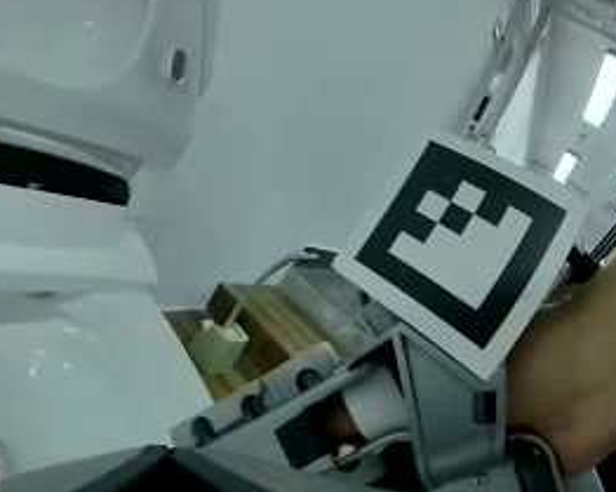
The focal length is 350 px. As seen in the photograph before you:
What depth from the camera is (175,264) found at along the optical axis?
886mm

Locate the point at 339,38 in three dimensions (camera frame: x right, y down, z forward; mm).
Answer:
(109, -526, 900)

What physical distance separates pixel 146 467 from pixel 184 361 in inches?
12.30

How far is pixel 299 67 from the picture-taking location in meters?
0.845

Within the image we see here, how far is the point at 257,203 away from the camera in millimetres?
1019

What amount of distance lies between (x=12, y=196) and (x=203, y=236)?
25.85 inches

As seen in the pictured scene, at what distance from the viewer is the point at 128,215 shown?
1.323 feet

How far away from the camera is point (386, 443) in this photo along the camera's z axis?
13.0 centimetres

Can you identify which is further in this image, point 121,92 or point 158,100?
point 158,100

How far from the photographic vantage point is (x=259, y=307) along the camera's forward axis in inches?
43.81

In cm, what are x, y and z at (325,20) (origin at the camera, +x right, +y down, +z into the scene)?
(7.4, -53.8, 82.6)

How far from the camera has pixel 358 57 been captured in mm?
1001

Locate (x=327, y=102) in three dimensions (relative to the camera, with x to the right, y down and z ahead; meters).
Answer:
(0.069, -0.395, 1.005)

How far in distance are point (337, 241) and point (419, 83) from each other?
0.696 m

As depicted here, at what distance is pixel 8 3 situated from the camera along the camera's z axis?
0.247m

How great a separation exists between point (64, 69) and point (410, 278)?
1.182ft

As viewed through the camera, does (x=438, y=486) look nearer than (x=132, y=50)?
Yes

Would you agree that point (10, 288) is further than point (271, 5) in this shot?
No

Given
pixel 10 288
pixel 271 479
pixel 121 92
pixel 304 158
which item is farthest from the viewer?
pixel 304 158

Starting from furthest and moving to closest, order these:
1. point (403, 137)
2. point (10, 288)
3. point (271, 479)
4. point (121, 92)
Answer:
point (403, 137) > point (121, 92) > point (10, 288) > point (271, 479)

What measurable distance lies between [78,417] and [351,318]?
102.9 centimetres

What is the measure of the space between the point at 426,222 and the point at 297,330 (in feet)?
3.418

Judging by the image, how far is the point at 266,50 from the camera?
74.2 cm
